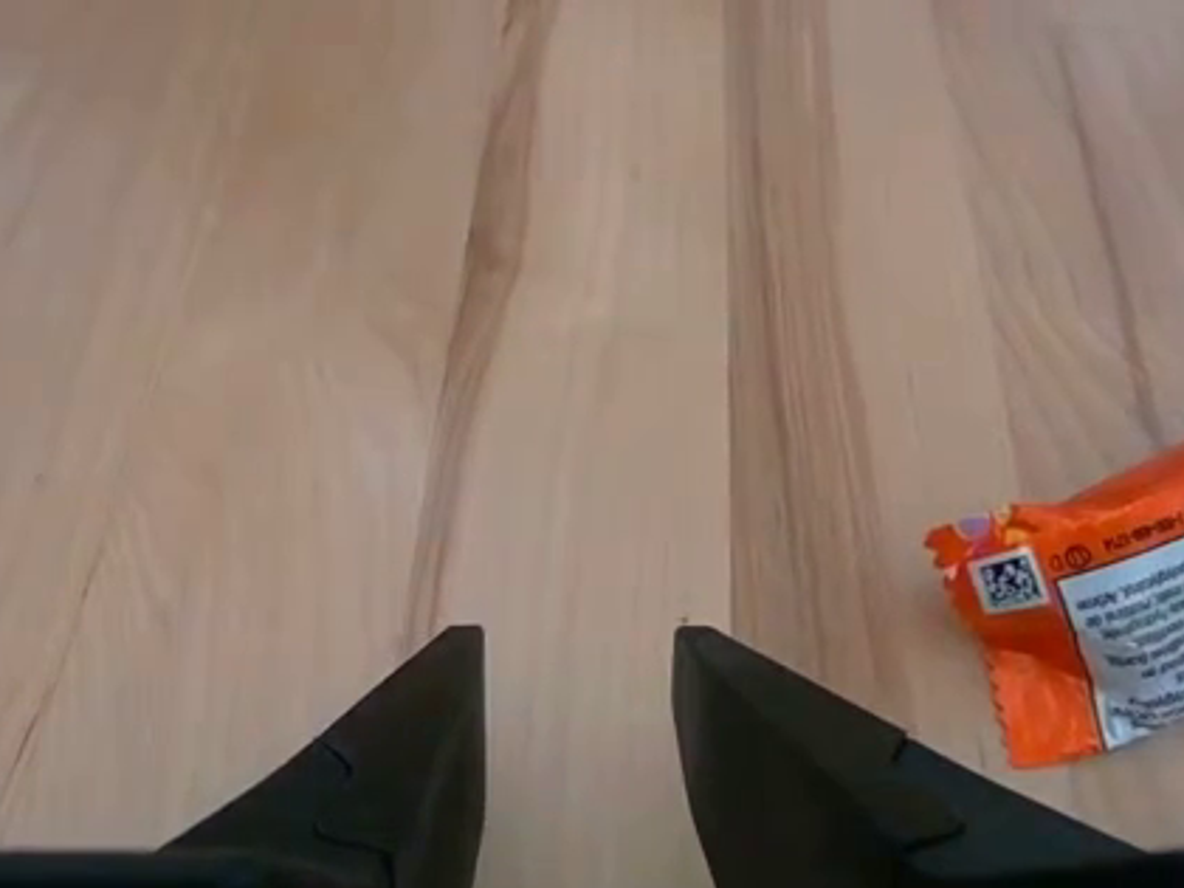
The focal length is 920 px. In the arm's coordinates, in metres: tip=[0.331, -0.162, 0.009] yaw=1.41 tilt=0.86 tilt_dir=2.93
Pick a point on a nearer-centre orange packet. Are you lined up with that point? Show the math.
Nearer-centre orange packet: pixel (1134, 590)
Where the gripper would land, going straight down: (566, 723)
Gap right in the image ≈ 0.078 m
Gap up in the image ≈ 0.016 m
Image right, in the arm's axes = (cos(yaw), sin(yaw)) = (cos(1.41), sin(1.41)) = (0.160, 0.987)
Image up, in the arm's axes = (-sin(yaw), cos(yaw)) = (-0.987, 0.160)
Move = gap right × image right + gap up × image up = 0.078 × (0.160, 0.987) + 0.016 × (-0.987, 0.160) = (-0.003, 0.080) m
Goal = tip + move = (0.331, -0.162) + (-0.003, 0.080) = (0.328, -0.082) m
Length of the move = √((-0.003)² + 0.080²) = 0.080 m
Lined up (within 0.02 m)? 0.080 ≥ 0.02, so no
